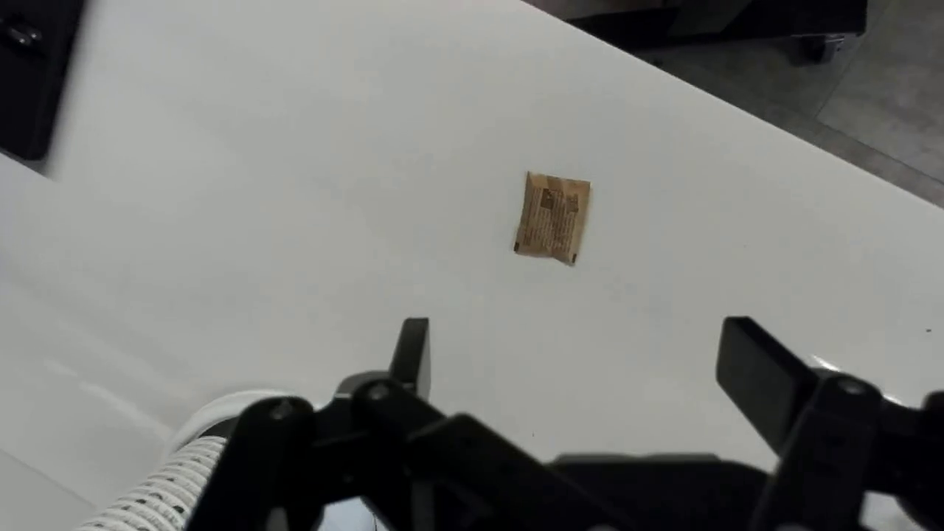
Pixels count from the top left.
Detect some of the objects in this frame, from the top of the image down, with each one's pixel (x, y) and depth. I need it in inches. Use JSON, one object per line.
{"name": "black plastic object", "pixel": [37, 37], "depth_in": 17.5}
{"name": "brown paper packet", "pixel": [554, 210], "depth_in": 16.2}
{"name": "white ribbed hose", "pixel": [165, 501], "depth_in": 15.5}

